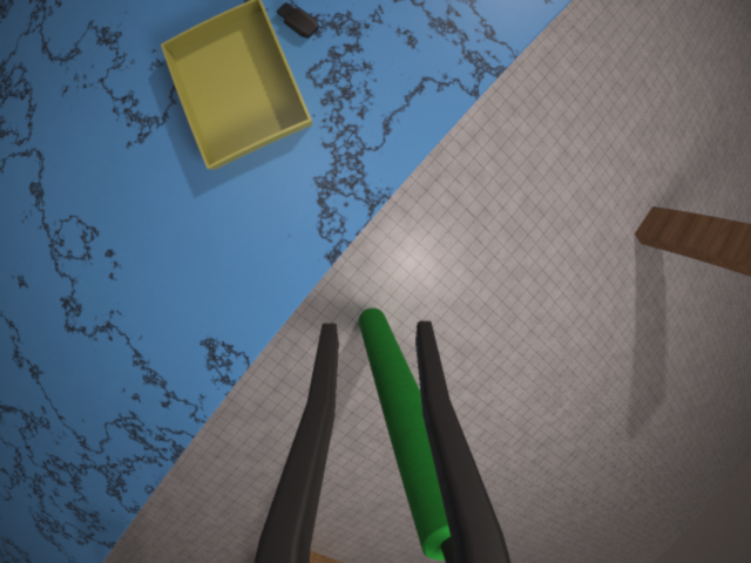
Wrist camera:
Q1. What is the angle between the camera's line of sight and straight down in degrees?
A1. about 17 deg

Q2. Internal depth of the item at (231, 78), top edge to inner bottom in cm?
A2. about 2.1 cm

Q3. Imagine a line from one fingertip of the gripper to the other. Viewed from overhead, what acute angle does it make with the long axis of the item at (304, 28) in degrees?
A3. about 44 deg

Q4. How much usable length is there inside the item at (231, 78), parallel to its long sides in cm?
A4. about 11.4 cm

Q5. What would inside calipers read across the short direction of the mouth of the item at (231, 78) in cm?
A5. about 8.5 cm

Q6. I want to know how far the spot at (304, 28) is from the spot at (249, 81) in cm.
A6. about 6.3 cm

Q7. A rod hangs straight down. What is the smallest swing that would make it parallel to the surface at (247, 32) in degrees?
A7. about 90 deg

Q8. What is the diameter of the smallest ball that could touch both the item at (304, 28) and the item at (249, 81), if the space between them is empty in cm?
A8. about 0.8 cm

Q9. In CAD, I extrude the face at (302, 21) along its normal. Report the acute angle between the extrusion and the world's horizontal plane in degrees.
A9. about 90 deg

